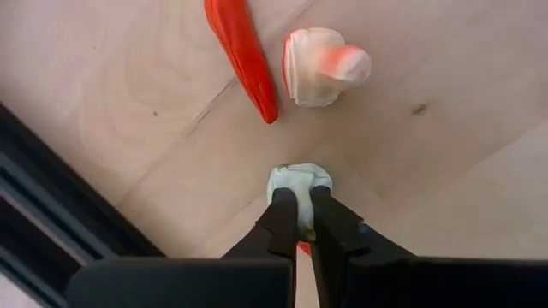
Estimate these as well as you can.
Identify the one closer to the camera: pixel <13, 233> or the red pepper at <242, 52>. the red pepper at <242, 52>
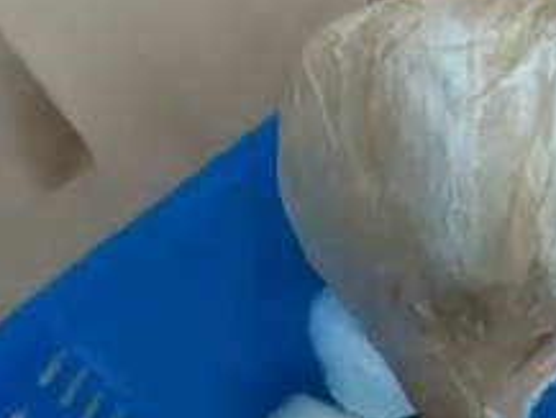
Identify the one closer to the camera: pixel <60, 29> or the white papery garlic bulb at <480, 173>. the white papery garlic bulb at <480, 173>
